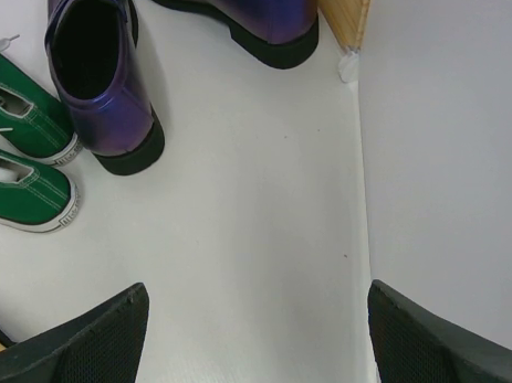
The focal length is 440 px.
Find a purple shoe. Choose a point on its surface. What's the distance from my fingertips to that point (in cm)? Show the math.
Where the fingertips would meet: at (254, 291), depth ≈ 14.9 cm
Purple shoe: at (92, 30), depth ≈ 40.6 cm
Forward = object depth - fingertip depth = 40.6 - 14.9 = 25.7 cm
Right of the fingertips ≈ -15.6 cm
Down from the fingertips ≈ -21.4 cm
Distance = sqrt(forward^2 + right^2 + down^2) = sqrt(25.7^2 + (-15.6)^2 + (-21.4)^2) = 36.9 cm
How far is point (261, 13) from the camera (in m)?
0.414
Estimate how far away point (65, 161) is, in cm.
44.8
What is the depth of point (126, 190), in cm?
43.9
